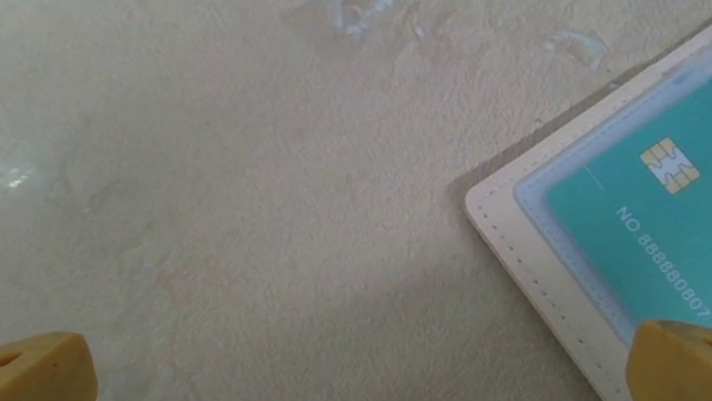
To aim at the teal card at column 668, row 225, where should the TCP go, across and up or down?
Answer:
To line the gripper up with the teal card at column 668, row 225, it should move 6.9 cm right and 0.6 cm up.
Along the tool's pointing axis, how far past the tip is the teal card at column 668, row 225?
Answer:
Projected onto the approach axis, the distance from the fingertips to the teal card at column 668, row 225 comes to 3.0 cm.
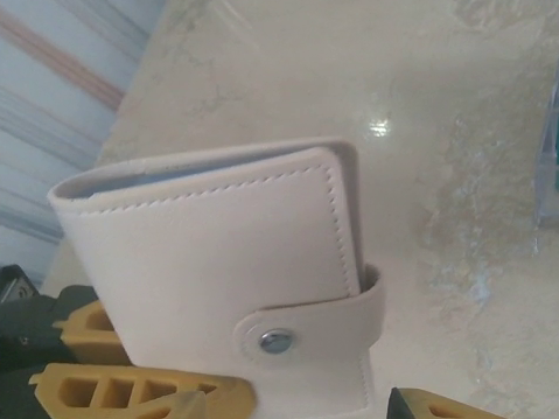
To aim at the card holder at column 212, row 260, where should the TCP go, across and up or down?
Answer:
To line the gripper up with the card holder, it should move 2.3 cm left and 1.6 cm up.
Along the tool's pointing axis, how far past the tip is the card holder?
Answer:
Projected onto the approach axis, the distance from the fingertips to the card holder comes to 3.4 cm.
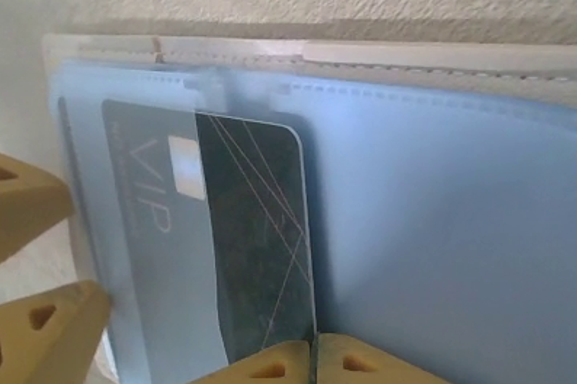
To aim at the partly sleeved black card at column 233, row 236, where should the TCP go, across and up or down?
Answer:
To line the gripper up with the partly sleeved black card at column 233, row 236, it should move 1.5 cm left and 1.4 cm up.
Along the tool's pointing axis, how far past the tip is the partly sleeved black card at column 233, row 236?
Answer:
Projected onto the approach axis, the distance from the fingertips to the partly sleeved black card at column 233, row 236 comes to 1.7 cm.
